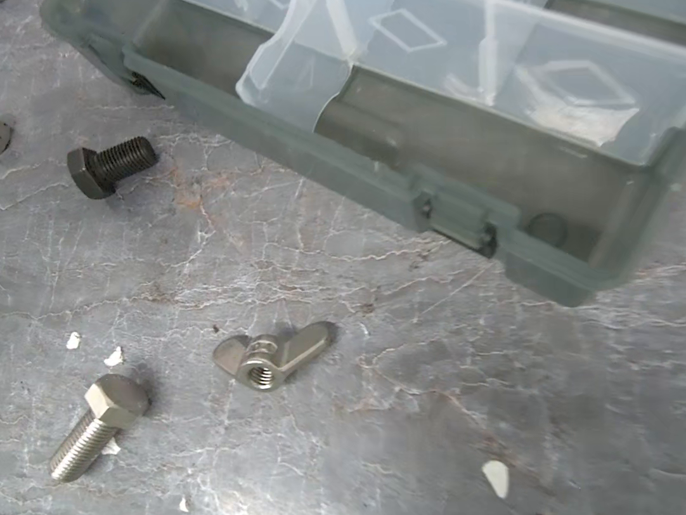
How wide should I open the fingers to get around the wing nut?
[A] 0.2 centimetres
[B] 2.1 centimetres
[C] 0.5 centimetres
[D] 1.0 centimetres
B
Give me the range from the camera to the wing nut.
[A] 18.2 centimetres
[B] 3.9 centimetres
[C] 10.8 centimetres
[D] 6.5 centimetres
A
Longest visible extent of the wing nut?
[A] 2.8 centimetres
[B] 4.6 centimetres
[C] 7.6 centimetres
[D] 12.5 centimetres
B
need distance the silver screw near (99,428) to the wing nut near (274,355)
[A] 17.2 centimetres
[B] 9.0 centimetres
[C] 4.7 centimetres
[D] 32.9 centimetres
B
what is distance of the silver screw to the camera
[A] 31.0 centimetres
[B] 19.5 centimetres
B
